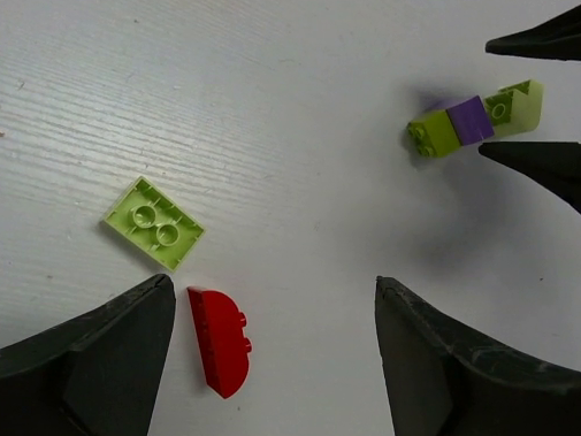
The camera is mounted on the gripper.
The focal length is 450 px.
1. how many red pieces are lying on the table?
there's just one red piece.
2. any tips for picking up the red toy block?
grip it across its flat parallel faces, since the curved side could slip out.
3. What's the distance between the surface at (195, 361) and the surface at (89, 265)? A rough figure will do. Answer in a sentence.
The distance is about 9 cm.
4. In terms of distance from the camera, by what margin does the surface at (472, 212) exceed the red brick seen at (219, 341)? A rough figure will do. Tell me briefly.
15 cm, approximately.
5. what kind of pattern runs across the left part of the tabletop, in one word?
lines
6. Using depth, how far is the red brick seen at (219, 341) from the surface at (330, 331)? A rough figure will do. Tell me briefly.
Around 10 cm.
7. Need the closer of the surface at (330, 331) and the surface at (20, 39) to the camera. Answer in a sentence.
The surface at (20, 39) is closer.
